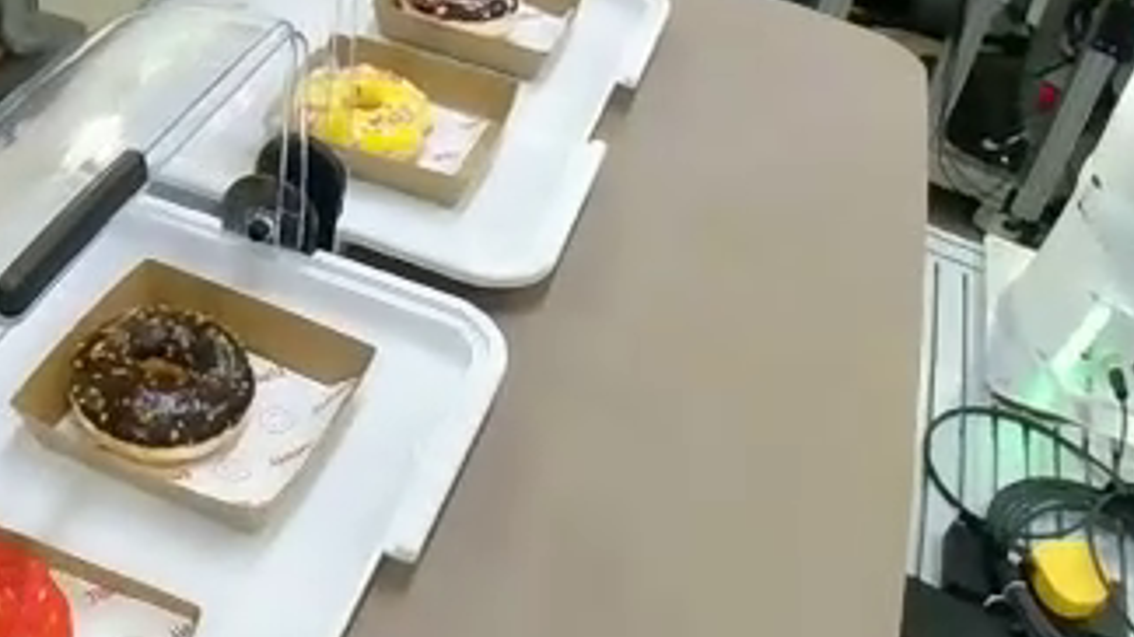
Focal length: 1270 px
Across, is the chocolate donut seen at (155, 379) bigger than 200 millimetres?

no

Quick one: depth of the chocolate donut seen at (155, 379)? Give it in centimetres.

61.8

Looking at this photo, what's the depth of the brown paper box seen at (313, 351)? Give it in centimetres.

66.6

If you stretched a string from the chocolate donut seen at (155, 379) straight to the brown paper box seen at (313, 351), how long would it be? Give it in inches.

3.5

